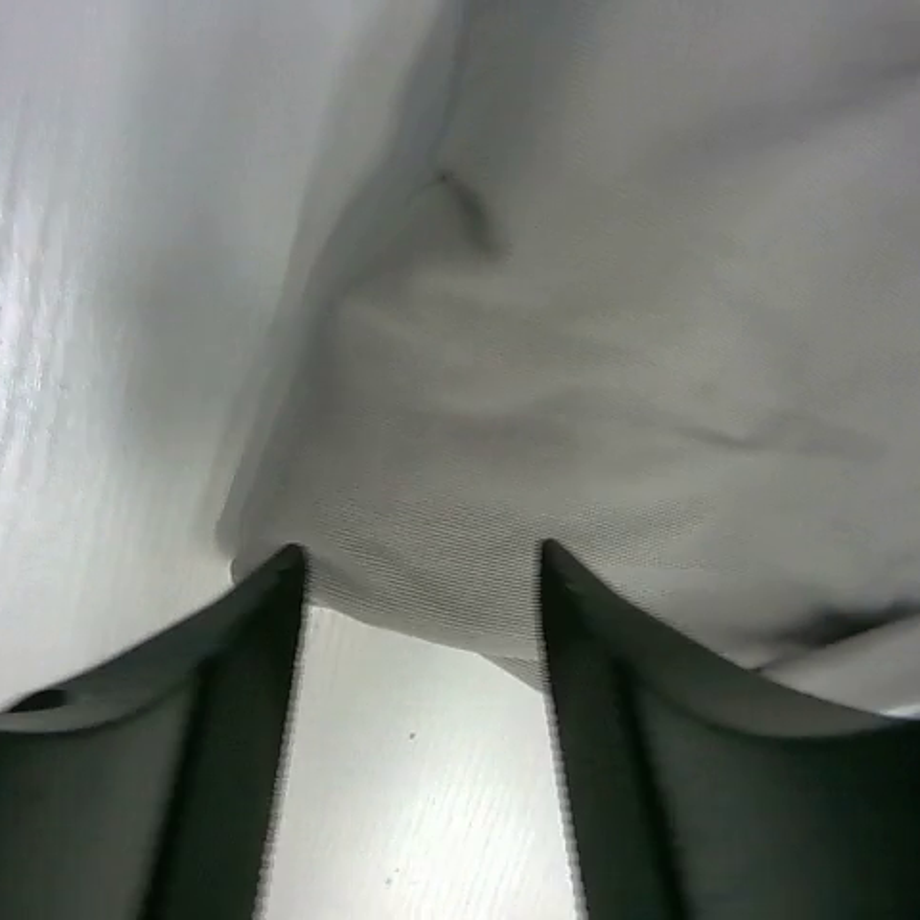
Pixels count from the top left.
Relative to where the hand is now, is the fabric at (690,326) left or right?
Right.

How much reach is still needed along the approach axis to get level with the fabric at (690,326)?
~3.4in.

